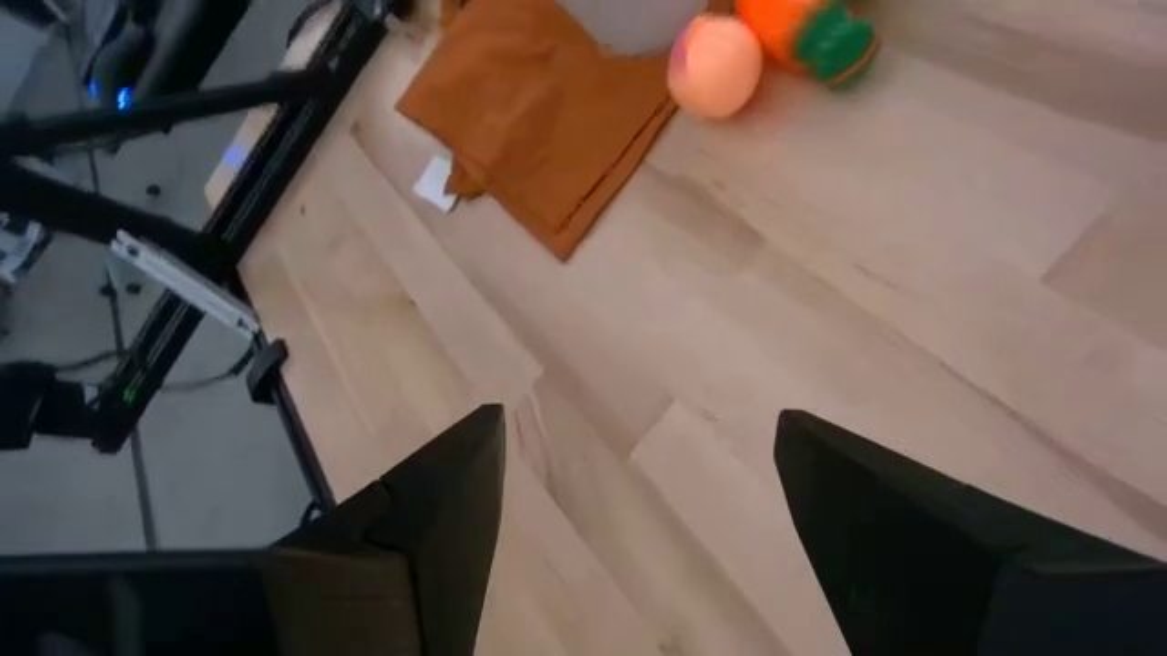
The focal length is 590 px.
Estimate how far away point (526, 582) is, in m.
0.337
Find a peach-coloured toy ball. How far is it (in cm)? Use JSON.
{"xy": [715, 62], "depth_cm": 30.3}
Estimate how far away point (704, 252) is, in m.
0.325
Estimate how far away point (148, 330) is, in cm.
67.9
